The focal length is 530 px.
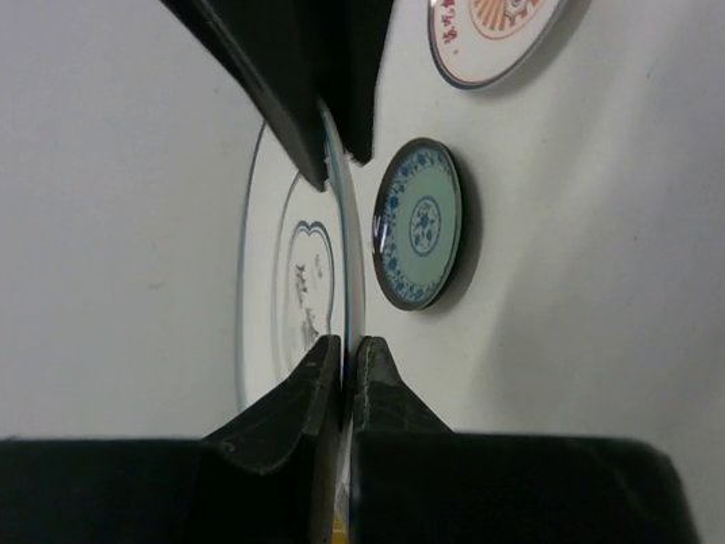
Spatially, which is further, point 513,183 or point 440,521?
point 513,183

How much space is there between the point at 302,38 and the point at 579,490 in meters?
0.132

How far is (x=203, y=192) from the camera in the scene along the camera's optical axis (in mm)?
736

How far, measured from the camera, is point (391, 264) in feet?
1.678

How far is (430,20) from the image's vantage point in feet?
1.542

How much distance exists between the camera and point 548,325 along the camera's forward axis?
0.342m

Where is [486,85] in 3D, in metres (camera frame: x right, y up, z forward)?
(0.094, 0.142, 0.405)

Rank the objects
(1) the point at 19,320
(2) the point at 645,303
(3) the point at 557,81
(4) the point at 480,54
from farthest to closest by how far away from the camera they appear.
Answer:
(1) the point at 19,320 > (4) the point at 480,54 > (3) the point at 557,81 > (2) the point at 645,303

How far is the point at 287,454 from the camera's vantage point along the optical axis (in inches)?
2.82

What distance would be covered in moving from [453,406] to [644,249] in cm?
20.7

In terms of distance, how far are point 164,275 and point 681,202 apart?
0.683 metres

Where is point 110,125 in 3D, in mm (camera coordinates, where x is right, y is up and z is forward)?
(-315, 184, 660)

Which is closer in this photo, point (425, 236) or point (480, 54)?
point (480, 54)

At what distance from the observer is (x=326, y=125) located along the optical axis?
0.158 meters

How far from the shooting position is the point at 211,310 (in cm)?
82.5

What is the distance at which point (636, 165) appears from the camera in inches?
11.39

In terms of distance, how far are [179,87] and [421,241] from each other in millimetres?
397

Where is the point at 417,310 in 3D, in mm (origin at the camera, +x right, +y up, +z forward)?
(49, -34, 487)

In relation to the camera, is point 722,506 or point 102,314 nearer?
point 722,506

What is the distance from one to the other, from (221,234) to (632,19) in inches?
23.68

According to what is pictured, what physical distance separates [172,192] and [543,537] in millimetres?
754

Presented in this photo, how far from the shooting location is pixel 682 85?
0.878 feet

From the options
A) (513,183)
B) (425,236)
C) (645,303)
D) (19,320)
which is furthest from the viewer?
(19,320)
